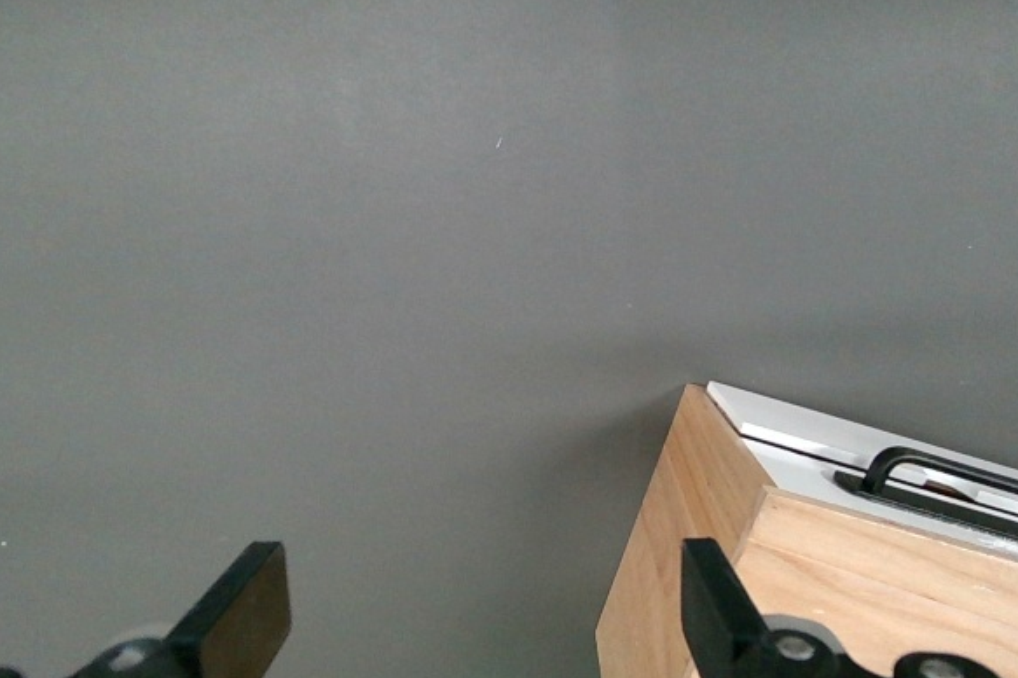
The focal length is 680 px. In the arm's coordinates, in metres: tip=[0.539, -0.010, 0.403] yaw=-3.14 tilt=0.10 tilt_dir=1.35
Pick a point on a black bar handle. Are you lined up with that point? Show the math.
Black bar handle: at (894, 456)
Spot straight below the gripper: (527, 311)
Offset right in the image ≈ 0.233 m
Offset up in the image ≈ -0.070 m
Image right, in the arm's axes = (cos(yaw), sin(yaw)) = (cos(-3.14), sin(-3.14)) = (-1.000, -0.002)
Image up, in the arm's axes = (-sin(yaw), cos(yaw)) = (0.002, -1.000)
Move = offset right * image right + offset up * image up = 0.233 * (-1.000, -0.002) + (-0.070) * (0.002, -1.000) = (-0.233, 0.070) m
Goal = tip + move = (0.539, -0.010) + (-0.233, 0.070) = (0.306, 0.060) m
Distance to move = sqrt((-0.233)^2 + 0.070^2) = 0.243 m
Lined up (within 0.02 m)? 0.243 >= 0.02, so no
